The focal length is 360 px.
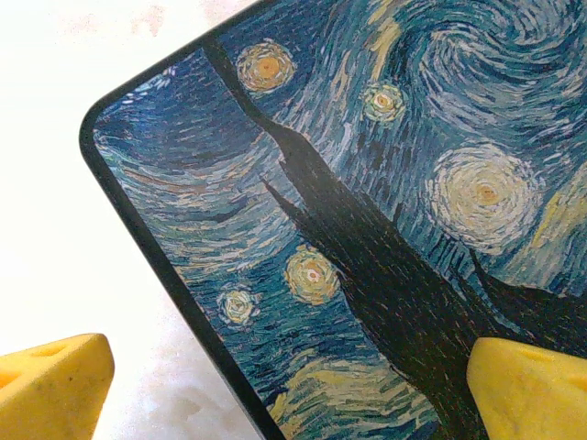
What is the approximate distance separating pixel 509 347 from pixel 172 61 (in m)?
0.121

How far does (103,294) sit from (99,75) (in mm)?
122

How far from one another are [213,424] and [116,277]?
0.086m

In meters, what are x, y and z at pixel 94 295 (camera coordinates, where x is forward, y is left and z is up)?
(0.181, 0.098, -0.037)

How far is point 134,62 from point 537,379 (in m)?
0.225

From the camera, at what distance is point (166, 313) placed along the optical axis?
17.9cm

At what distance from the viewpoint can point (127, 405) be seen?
0.563 feet

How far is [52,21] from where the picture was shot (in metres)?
0.207

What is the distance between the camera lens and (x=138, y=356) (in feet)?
0.575

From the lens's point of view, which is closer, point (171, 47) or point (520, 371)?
point (520, 371)

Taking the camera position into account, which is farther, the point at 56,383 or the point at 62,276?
the point at 62,276

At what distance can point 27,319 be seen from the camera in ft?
0.586

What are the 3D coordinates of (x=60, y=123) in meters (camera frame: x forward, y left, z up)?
(0.197, 0.125, 0.055)

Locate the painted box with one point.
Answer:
[367, 228]

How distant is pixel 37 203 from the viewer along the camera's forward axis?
7.43 inches

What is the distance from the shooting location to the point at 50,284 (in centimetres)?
18.2

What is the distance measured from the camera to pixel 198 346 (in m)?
0.176

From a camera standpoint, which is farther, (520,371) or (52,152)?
(52,152)
